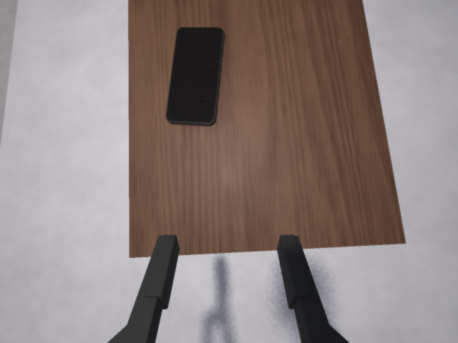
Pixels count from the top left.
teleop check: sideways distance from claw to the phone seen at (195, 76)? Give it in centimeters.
4.8 centimeters to the left
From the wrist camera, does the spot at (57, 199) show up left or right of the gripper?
Left
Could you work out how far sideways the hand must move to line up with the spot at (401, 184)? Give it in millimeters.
227 millimeters to the right
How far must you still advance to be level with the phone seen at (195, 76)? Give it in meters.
0.258 meters
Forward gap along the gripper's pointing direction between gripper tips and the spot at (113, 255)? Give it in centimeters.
8.7 centimeters
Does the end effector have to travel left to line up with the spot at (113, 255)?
Yes
